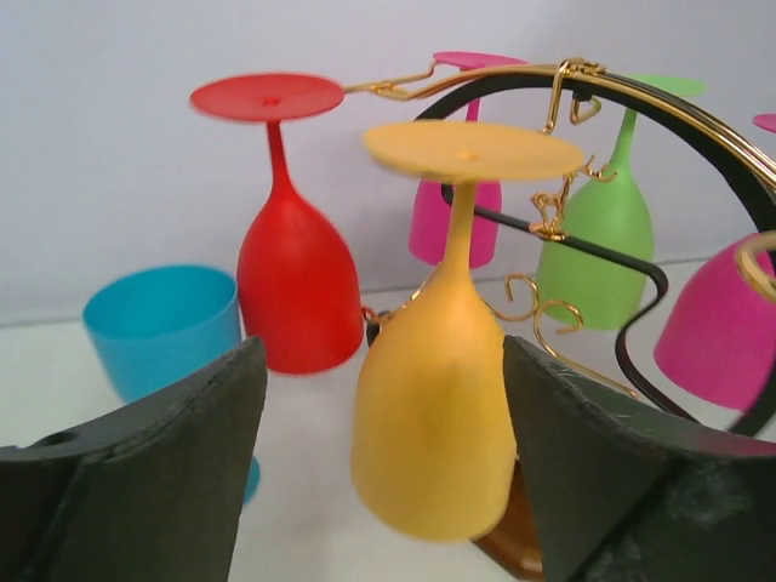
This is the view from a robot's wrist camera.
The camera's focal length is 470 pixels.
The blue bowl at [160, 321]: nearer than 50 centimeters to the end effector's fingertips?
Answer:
Yep.
